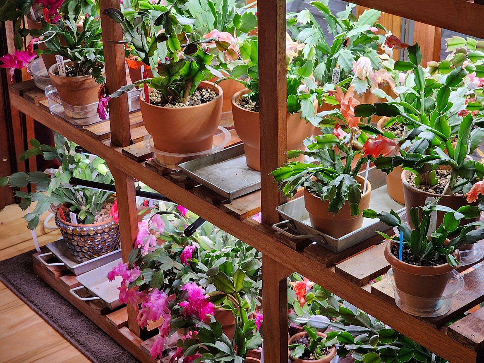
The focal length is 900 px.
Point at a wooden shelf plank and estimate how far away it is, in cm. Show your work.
Location: (364, 265)
Opposite edges: (339, 274), (384, 257)
Size in pixels = √((384 - 339)² + (274 - 257)²) = 48 px
Physical size ≈ 9.6 cm
Depth = focal length × physical size / size in pixels = 900 × 9.6 / 48 = 180.0 cm
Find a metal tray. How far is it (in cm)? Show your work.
Location: (347, 240)
Opposite edges: (275, 229), (401, 204)
Size in pixels = √((401 - 275)² + (229 - 204)²) = 128 px
Physical size ≈ 26.8 cm
Depth = focal length × physical size / size in pixels = 900 × 26.8 / 128 = 188.4 cm
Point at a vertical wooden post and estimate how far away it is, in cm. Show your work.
Location: (127, 226)
Opposite edges: (123, 172), (134, 333)
Size in pixels = √((134 - 123)² + (333 - 172)²) = 161 px
Physical size ≈ 43.9 cm
Depth = focal length × physical size / size in pixels = 900 × 43.9 / 161 = 245.4 cm
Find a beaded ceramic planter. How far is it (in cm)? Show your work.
Location: (89, 238)
Opposite edges: (62, 235), (119, 241)
Size in pixels = √((119 - 62)² + (241 - 235)²) = 57 px
Physical size ≈ 18.7 cm
Depth = focal length × physical size / size in pixels = 900 × 18.7 / 57 = 295.3 cm
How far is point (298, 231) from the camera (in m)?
1.890
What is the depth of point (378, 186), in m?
2.031
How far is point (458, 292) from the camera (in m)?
1.699
